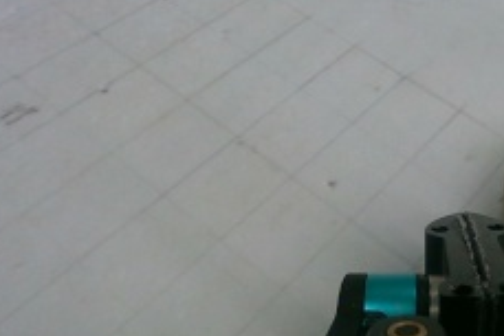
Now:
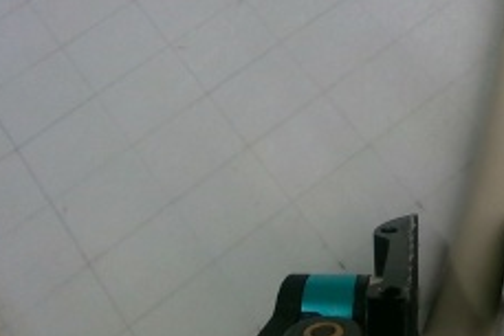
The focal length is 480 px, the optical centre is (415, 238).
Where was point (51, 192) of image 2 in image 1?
out of view
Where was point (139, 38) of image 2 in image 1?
out of view
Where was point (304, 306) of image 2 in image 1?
on the gripper
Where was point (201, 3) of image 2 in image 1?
out of view
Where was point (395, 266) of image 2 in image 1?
on the gripper
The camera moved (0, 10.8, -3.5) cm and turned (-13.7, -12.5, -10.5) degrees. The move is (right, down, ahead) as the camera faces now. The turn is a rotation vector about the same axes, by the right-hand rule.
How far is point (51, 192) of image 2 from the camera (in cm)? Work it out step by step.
Match in image 1: out of view, so can't triangulate
Depth by eye ≈ 12.2 cm
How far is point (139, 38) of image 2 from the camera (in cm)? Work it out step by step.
Match in image 1: out of view, so can't triangulate
Depth by eye ≈ 13.1 cm
